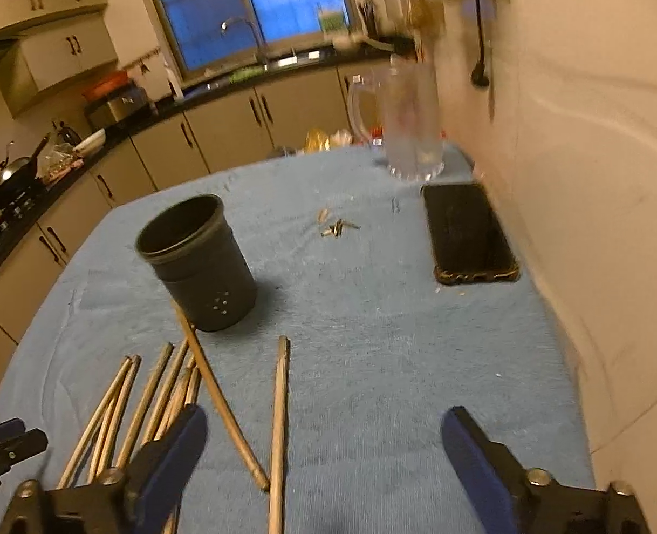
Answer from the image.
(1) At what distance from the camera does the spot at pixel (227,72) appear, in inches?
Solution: Looks like 66.2 in.
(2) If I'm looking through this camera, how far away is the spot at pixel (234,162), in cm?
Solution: 156.0 cm, roughly.
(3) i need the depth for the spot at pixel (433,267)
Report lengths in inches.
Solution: Somewhere near 11.6 in.
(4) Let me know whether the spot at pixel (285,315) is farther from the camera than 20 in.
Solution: No.
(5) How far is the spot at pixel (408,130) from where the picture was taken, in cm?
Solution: 38.0 cm, roughly.
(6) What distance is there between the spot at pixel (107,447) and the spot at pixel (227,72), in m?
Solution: It comes to 2.030 m.
